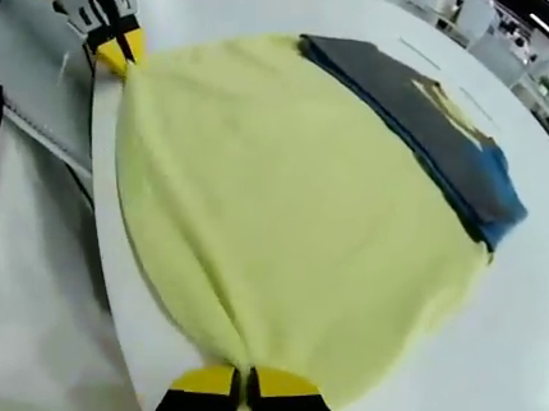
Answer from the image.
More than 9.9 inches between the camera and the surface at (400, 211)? No
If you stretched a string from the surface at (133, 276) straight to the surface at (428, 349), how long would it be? 170 millimeters
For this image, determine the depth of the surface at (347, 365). 113 millimeters
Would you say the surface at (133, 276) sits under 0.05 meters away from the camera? No
